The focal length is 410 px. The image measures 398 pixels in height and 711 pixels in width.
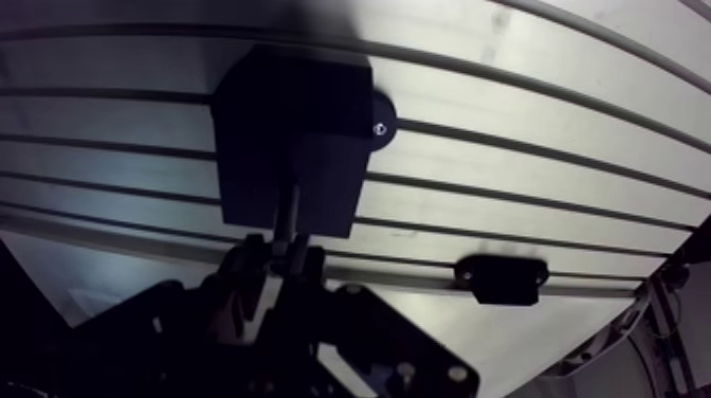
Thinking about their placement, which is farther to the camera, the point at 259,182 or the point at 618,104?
the point at 618,104

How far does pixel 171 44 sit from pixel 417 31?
5.73 inches

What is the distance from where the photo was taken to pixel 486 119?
0.825ft

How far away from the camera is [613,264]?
1.247ft

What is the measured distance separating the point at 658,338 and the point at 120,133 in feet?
7.263

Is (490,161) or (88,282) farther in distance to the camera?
(88,282)

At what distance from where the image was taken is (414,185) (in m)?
0.302

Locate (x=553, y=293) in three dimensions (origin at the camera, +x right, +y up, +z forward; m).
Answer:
(0.227, -0.094, 0.407)

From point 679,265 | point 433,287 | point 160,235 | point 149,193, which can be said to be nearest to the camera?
point 149,193

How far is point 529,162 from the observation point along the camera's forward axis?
278 millimetres

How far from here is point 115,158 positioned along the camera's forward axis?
28.2cm

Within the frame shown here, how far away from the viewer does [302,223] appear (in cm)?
22.4

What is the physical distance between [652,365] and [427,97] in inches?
80.04

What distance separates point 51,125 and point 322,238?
25.3cm

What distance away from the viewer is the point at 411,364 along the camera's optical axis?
96mm

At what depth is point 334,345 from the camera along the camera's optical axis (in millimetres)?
128

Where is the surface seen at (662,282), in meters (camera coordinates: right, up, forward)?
(1.663, -0.385, 1.670)

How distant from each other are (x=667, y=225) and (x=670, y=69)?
0.201 meters

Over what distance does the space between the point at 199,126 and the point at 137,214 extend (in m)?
0.130

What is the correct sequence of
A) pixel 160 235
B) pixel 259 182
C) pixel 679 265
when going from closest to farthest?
pixel 259 182 < pixel 160 235 < pixel 679 265

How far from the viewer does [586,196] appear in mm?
301

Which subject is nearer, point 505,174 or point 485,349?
point 505,174

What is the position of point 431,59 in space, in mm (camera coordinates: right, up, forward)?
(47, 89, 226)
